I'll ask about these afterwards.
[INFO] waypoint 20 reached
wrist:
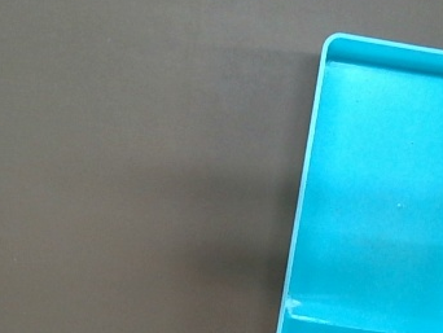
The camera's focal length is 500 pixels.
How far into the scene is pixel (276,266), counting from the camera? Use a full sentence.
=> Relative to the camera, pixel (276,266) sits at a depth of 22.3in.
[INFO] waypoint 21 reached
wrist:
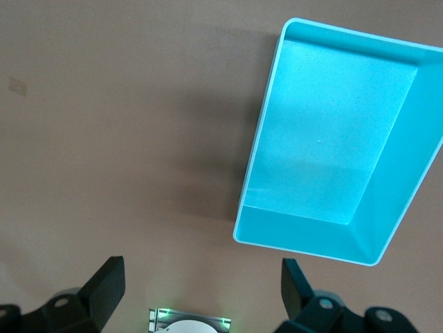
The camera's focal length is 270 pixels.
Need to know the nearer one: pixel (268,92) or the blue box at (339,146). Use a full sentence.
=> In this photo, of pixel (268,92) and the blue box at (339,146), the one closer to the camera is pixel (268,92).
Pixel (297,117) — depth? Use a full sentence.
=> By my estimate, pixel (297,117) is 17.7in from the camera.
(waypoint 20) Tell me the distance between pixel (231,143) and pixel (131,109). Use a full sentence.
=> A straight line from pixel (231,143) to pixel (131,109) would be 4.5in long.
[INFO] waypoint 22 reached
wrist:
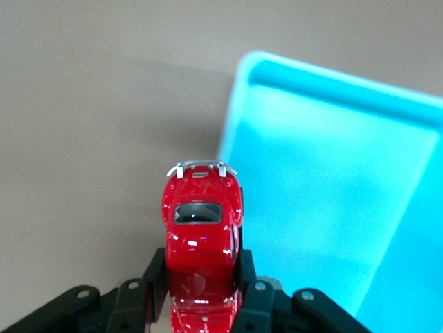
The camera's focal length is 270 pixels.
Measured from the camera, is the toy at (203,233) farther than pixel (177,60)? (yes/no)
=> No
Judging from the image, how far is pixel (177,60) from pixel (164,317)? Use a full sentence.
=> A straight line from pixel (177,60) to pixel (164,317) would be 13.5in long.
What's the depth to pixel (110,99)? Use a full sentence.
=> The camera depth at pixel (110,99) is 12.0in.
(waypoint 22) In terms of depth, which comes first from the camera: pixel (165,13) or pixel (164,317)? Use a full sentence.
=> Measured from the camera, the closer of pixel (165,13) and pixel (164,317) is pixel (165,13).
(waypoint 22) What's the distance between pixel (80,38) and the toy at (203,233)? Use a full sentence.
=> Taking depth into account, pixel (80,38) and the toy at (203,233) are 10.9in apart.
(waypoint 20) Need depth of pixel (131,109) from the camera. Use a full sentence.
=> The camera sees pixel (131,109) at a depth of 22.0in.
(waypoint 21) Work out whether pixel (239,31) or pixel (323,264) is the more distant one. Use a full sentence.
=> Of pixel (239,31) and pixel (323,264), the one with the larger depth is pixel (323,264).
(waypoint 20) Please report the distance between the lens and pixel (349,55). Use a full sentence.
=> By my estimate, pixel (349,55) is 20.2in from the camera.
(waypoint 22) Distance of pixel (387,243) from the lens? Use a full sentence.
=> The distance between the camera and pixel (387,243) comes out to 13.2in.
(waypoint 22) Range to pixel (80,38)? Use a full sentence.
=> Looking through the camera, pixel (80,38) is about 11.4in away.
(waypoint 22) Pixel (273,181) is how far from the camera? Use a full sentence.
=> Relative to the camera, pixel (273,181) sits at a depth of 12.7in.
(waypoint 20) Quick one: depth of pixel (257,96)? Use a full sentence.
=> The estimated depth of pixel (257,96) from the camera is 21.4in.
